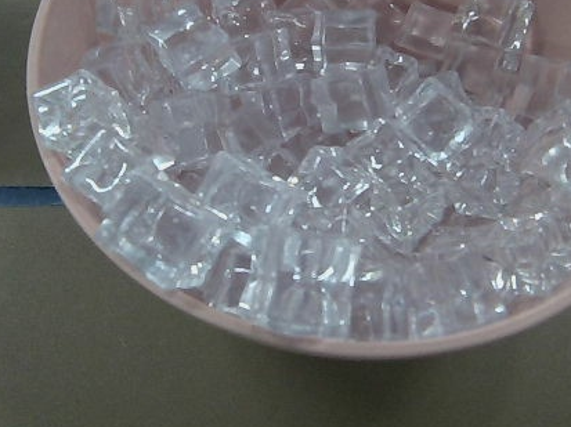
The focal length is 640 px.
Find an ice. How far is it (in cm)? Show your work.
Pixel: (344, 39)
Edges: (313, 41), (375, 41)
Size in the image = 375 - 313 = 62 px
Real size: about 2.5 cm
Depth = focal length * real size / size in the image = 640 * 2.5 / 62 = 25.8 cm
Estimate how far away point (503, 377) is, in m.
0.241
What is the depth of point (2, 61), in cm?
31.5
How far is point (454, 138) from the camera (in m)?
0.229
